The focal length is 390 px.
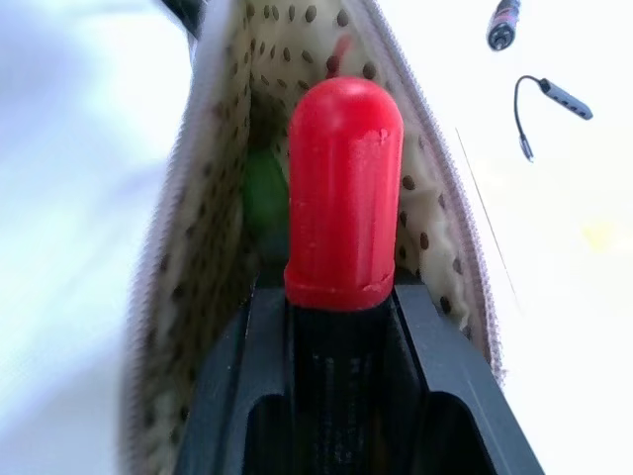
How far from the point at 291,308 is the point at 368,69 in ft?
0.173

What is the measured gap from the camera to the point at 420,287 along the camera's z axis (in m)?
0.077

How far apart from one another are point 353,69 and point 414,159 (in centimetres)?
2.5

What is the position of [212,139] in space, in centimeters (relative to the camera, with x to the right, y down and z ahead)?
(-2.1, -2.1, 8.3)

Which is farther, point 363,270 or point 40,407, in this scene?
point 40,407

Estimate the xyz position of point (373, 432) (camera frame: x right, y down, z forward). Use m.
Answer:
(0.013, 0.040, 0.079)

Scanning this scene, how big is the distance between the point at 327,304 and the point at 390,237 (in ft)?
0.052

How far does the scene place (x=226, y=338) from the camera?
0.066m

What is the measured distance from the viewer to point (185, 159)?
78 mm

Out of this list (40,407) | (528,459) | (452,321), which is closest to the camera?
(528,459)

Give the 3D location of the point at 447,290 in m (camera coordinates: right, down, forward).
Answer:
(0.027, 0.011, 0.077)

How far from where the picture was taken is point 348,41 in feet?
0.278

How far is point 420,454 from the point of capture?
6.3 cm

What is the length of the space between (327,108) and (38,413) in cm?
13.3

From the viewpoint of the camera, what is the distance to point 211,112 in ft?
0.268

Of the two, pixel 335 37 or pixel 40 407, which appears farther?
pixel 40 407

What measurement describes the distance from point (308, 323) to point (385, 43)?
57 mm

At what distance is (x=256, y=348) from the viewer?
0.062 meters

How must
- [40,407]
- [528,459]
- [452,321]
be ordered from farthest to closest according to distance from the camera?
[40,407] > [452,321] > [528,459]

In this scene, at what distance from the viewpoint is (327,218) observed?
6.3cm

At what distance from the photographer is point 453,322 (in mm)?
77

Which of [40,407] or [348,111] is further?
[40,407]

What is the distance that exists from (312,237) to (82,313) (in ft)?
0.387
